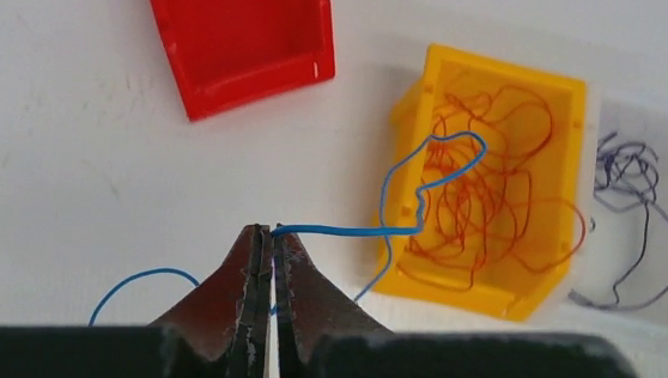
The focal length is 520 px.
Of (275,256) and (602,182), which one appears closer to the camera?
(275,256)

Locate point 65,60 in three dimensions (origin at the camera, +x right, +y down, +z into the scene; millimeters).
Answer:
(-226, -108, 406)

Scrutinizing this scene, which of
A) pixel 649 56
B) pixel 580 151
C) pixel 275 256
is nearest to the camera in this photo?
pixel 275 256

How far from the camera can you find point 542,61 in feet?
1.576

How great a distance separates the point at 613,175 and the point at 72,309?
44.9 centimetres

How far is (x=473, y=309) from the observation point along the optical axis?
0.401m

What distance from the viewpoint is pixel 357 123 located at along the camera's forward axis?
0.440 metres

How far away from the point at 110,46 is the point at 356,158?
228 mm

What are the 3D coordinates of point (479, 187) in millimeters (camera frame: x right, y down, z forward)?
(118, -2, 441)

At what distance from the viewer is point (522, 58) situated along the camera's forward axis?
1.566ft

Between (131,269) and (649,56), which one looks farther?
(649,56)

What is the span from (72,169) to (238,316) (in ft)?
1.213

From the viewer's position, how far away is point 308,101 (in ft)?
1.432

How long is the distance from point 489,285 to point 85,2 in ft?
1.330

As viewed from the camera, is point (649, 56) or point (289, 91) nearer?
point (289, 91)

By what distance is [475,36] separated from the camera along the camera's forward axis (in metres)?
0.474

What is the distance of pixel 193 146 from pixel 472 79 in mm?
224

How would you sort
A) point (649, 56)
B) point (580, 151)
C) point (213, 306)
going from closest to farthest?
1. point (213, 306)
2. point (580, 151)
3. point (649, 56)

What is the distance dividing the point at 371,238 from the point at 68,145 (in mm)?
257

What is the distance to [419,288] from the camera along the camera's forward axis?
38.8 centimetres

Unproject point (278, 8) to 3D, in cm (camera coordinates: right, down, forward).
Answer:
(-4.9, -15.3, 43.0)

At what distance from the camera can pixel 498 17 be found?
481 mm

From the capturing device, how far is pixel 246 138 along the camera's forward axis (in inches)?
16.60
